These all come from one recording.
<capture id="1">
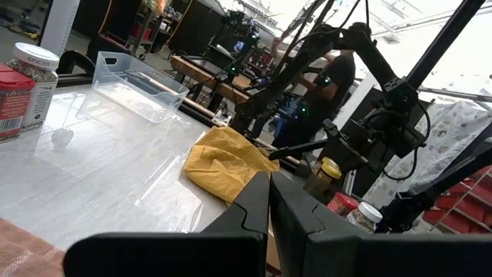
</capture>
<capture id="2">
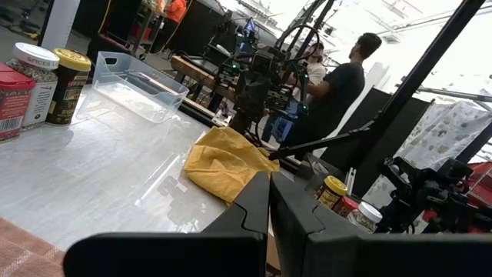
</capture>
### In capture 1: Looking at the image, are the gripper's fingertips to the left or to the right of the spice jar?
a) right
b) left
a

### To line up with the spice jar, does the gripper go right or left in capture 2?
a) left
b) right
a

